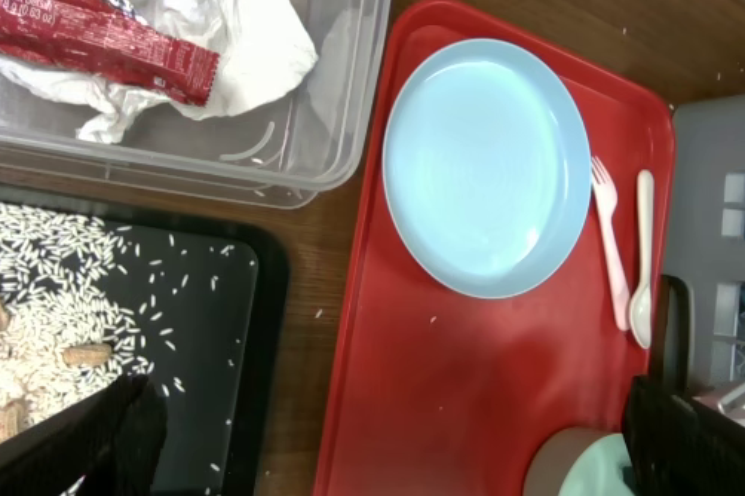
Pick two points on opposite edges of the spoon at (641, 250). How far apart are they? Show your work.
Real span ≈ 15.5 cm
Opposite edges: (639, 345), (643, 171)
Apparent span = sqrt((643 - 639)^2 + (345 - 171)^2) = 174 px
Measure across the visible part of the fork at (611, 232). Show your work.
Real span ≈ 15.2 cm
Opposite edges: (600, 160), (626, 330)
Apparent span = sqrt((626 - 600)^2 + (330 - 160)^2) = 172 px
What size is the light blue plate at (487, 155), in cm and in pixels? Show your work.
Real span ≈ 18.4 cm
Opposite edges: (486, 40), (486, 297)
Apparent span = 297 - 40 = 257 px
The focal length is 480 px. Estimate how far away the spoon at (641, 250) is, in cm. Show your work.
Distance = focal length * real span / apparent span = 480 * 15.5 / 174 = 42.8 cm
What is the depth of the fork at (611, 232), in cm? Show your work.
Distance = focal length * real span / apparent span = 480 * 15.2 / 172 = 42.4 cm
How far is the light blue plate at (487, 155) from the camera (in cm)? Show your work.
Distance = focal length * real span / apparent span = 480 * 18.4 / 257 = 34.4 cm
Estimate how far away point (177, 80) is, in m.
0.229
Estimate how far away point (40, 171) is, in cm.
24.5
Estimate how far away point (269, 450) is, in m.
0.298
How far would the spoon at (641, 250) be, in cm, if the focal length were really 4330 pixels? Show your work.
Distance = focal length * real span / apparent span = 4330 * 15.5 / 174 = 385.7 cm
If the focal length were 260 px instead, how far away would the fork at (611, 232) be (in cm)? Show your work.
Distance = focal length * real span / apparent span = 260 * 15.2 / 172 = 23.0 cm
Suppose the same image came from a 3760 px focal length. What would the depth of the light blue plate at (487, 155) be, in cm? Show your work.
Distance = focal length * real span / apparent span = 3760 * 18.4 / 257 = 269.2 cm
